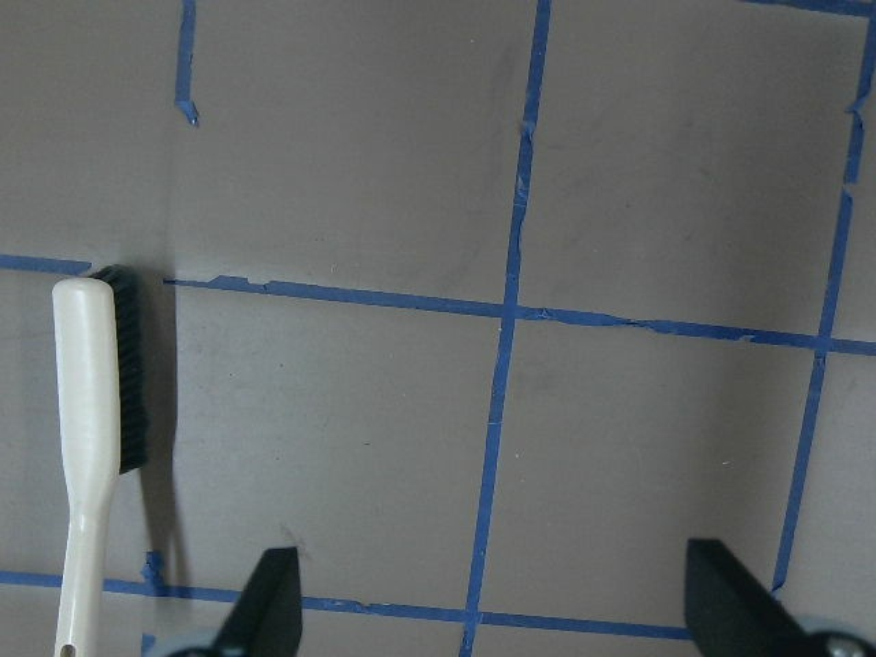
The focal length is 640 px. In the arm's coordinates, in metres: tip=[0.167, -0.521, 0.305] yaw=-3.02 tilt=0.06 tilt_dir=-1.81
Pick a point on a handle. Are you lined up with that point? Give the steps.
Handle: pixel (84, 304)
Spot straight below the gripper: (450, 383)
Gap right in the picture ≈ -0.232 m
Gap up in the picture ≈ 0.065 m
Picture right, in the arm's axes = (cos(yaw), sin(yaw)) = (cos(-3.02), sin(-3.02)) = (-0.993, -0.121)
Picture up, in the arm's axes = (-sin(yaw), cos(yaw)) = (0.121, -0.993)
Move = gap right · picture right + gap up · picture up = -0.232 · (-0.993, -0.121) + 0.065 · (0.121, -0.993) = (0.238, -0.036) m
Target = tip + move = (0.167, -0.521) + (0.238, -0.036) = (0.405, -0.557) m
Length of the move = √(0.238² + (-0.036)²) = 0.241 m
Lined up (within 0.02 m)? 0.241 ≥ 0.02, so no
